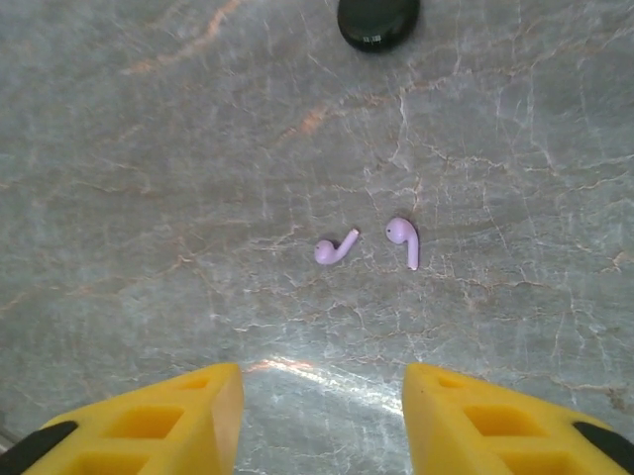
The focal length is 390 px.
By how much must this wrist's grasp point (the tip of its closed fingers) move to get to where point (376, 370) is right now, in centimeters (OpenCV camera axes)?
(3.6, 5.4, 15.8)

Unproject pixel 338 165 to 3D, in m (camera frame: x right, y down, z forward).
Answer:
(0.011, -0.045, 0.255)

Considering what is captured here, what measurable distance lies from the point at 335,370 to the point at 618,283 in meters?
0.17

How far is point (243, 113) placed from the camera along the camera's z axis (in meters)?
0.28

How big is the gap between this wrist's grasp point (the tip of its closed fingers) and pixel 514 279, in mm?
165

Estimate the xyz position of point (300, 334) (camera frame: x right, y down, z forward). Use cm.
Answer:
(-1.4, 7.1, 27.2)

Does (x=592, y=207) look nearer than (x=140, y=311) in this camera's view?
Yes

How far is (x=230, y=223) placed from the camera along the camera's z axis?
29.1 cm

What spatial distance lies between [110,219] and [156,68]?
0.14 meters

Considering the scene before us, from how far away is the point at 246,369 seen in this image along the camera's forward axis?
0.29 metres

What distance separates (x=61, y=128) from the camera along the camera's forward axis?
0.36m

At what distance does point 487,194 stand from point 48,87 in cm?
40.3

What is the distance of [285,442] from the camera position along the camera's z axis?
11.09 inches

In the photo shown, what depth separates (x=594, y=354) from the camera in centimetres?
20.3

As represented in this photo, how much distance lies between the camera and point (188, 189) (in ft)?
1.00

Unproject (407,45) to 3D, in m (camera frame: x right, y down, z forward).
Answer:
(0.053, -0.115, 0.233)

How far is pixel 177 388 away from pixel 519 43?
235mm

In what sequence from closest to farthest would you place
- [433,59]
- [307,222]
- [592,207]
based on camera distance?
[592,207], [433,59], [307,222]

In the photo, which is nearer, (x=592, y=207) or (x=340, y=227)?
(x=592, y=207)

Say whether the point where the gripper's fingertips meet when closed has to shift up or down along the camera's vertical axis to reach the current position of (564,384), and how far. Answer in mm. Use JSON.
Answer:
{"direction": "down", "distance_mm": 47}

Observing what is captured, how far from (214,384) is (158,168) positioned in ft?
0.91

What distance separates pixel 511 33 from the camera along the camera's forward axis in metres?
0.21

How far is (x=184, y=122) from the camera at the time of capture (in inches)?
11.96

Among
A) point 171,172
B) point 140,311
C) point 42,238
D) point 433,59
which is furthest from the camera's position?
point 42,238

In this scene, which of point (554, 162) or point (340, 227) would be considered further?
point (340, 227)

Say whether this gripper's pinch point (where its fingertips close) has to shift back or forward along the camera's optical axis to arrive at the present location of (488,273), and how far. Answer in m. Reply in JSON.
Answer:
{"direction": "forward", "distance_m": 0.129}
